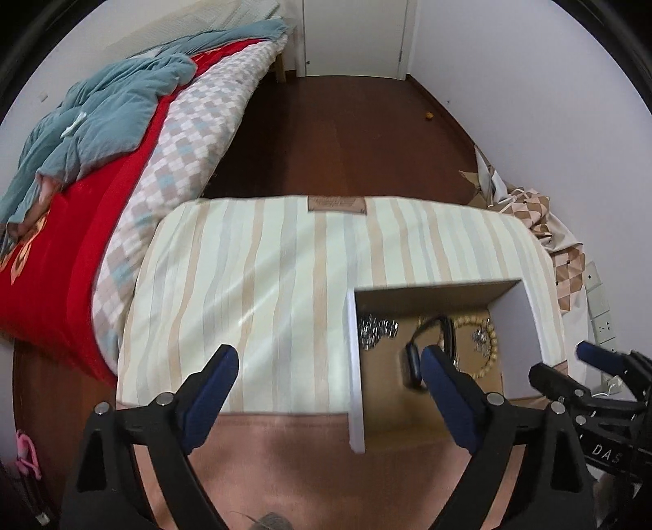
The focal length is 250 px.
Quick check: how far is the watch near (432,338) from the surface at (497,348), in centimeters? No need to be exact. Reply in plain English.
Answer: In the real scene, the watch near (432,338) and the surface at (497,348) are separated by 8cm, point to point.
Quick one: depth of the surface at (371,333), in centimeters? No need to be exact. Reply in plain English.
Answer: The distance between the lens and the surface at (371,333) is 23cm.
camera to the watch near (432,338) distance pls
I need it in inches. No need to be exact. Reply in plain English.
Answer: The distance from the camera to the watch near (432,338) is 9in.
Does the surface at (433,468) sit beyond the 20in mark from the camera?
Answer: No.
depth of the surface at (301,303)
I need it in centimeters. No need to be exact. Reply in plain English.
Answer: The surface at (301,303) appears at a camera distance of 25cm.
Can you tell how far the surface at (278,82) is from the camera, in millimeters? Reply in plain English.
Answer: Along the camera's viewing axis, the surface at (278,82) is 1519mm out.
